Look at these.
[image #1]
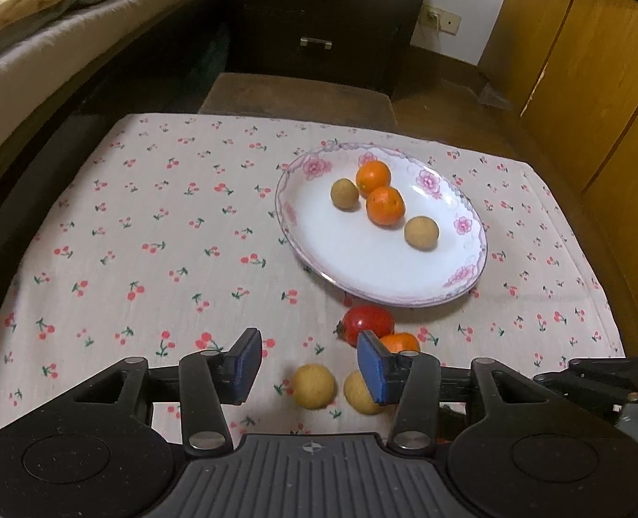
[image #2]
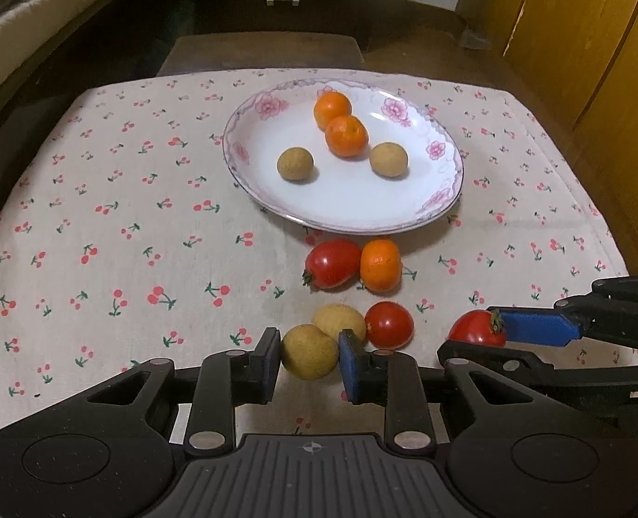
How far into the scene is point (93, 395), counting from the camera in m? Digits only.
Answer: 0.070
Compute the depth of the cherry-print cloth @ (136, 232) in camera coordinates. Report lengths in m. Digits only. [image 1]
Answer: 0.259
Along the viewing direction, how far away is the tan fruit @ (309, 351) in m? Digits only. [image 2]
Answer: 0.145
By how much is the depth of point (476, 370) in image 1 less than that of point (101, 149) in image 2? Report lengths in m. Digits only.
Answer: 0.176
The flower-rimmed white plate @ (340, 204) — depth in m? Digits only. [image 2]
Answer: 0.250
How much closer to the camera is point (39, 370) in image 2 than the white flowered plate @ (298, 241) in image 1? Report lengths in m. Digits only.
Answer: 0.102
